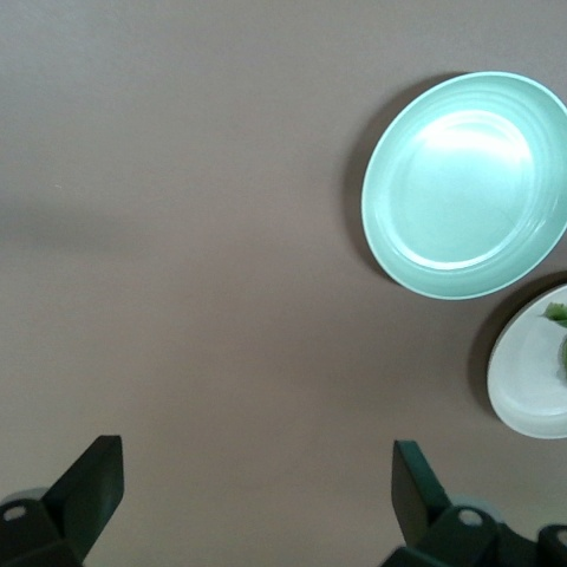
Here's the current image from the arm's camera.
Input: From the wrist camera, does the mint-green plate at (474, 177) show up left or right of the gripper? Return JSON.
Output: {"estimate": "right"}
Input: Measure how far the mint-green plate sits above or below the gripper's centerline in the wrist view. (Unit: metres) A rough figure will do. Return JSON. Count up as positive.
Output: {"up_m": 0.14}
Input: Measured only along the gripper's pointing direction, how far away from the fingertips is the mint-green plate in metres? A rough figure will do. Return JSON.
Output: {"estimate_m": 0.26}
